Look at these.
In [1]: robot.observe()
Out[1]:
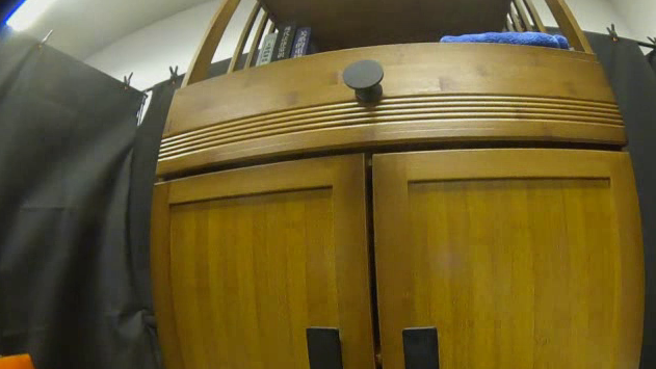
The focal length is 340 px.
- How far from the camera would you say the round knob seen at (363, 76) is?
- ~31.1 cm
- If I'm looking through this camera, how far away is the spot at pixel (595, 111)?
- ~27.2 cm
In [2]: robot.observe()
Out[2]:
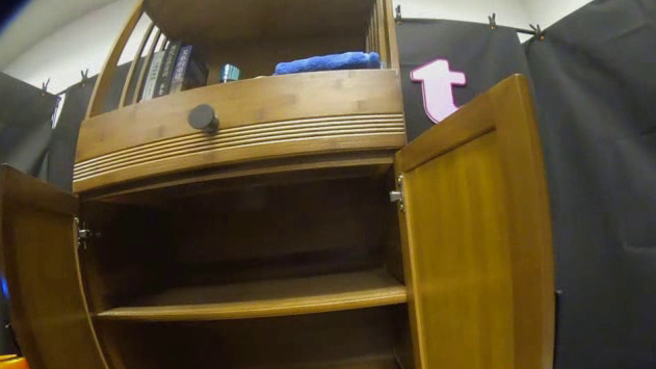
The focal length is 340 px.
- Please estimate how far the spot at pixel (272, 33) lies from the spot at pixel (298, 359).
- ~101.7 cm
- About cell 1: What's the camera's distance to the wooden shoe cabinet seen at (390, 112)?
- ~33.2 cm
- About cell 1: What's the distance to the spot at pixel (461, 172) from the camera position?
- ~28.9 cm
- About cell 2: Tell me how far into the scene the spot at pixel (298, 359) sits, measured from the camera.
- ~78.1 cm
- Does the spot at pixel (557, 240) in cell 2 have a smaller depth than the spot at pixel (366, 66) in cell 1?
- No
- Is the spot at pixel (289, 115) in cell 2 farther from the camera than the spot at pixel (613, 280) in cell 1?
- Yes
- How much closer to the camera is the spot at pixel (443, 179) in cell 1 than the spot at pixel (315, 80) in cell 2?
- 20.6 cm
